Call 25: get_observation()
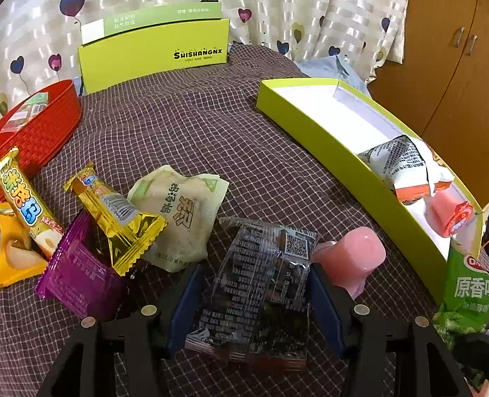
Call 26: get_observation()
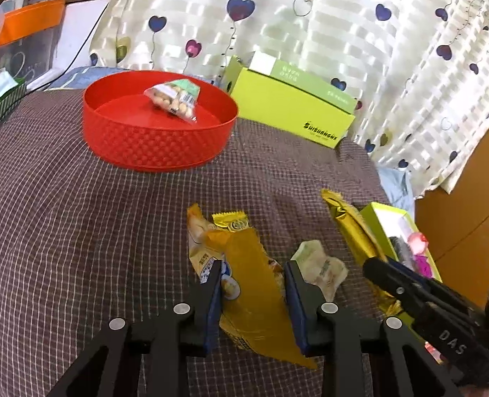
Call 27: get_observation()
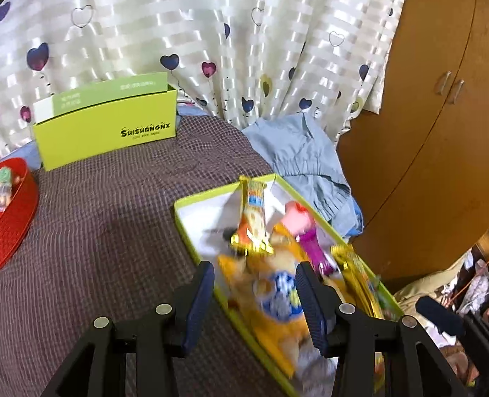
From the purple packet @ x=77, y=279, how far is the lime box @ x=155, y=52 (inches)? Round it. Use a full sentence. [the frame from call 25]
distance from the purple packet @ x=77, y=279 to the lime box @ x=155, y=52 is roughly 14 inches
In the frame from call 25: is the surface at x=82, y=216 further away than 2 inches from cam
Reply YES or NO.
YES
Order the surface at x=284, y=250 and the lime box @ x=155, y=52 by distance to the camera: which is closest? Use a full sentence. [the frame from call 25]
When the surface at x=284, y=250 and the lime box @ x=155, y=52 are compared by distance to the camera, the closer is the surface at x=284, y=250.
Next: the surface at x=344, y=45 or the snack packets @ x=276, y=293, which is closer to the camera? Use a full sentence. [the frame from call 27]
Of the surface at x=344, y=45 and the snack packets @ x=276, y=293, the lower depth value goes to the snack packets @ x=276, y=293.
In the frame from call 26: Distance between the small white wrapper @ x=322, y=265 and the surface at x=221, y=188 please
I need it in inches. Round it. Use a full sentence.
The straight-line distance between the small white wrapper @ x=322, y=265 and the surface at x=221, y=188 is 5 inches.
